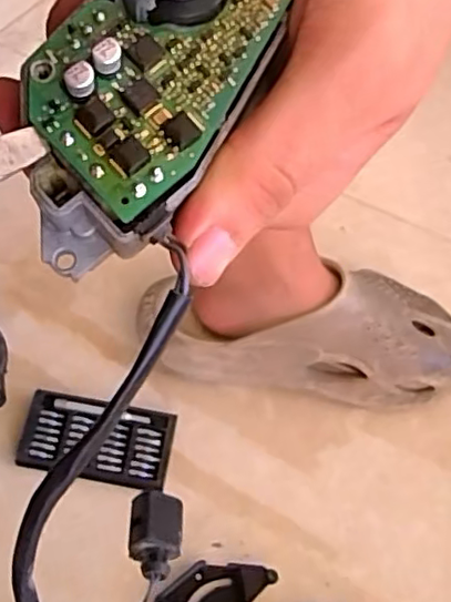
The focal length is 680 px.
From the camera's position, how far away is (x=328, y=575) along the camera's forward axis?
54.1 centimetres

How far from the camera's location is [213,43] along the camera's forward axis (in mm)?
148

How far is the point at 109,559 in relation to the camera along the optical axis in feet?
1.736

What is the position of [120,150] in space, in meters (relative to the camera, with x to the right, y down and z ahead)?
(-0.022, -0.032, 0.140)

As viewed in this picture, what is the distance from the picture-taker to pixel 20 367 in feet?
1.998

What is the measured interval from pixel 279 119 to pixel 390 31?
0.029 m

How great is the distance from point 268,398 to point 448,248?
0.903ft

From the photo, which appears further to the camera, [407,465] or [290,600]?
[407,465]

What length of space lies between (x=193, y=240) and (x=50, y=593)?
17.39 inches

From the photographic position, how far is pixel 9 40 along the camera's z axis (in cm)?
88.5

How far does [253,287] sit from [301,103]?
0.409 m

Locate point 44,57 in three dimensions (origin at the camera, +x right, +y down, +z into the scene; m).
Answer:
(-0.039, -0.053, 0.142)

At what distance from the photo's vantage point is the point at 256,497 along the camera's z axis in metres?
0.575

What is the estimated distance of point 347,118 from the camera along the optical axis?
0.146 metres

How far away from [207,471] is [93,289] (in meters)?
0.207

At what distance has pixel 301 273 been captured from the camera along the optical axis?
0.552m

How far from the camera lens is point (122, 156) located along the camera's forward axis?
0.140 metres

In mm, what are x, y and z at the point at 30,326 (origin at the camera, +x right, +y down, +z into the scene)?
(-186, 24, 634)

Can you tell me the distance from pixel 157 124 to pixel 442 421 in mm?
547

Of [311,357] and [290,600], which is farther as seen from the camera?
[311,357]
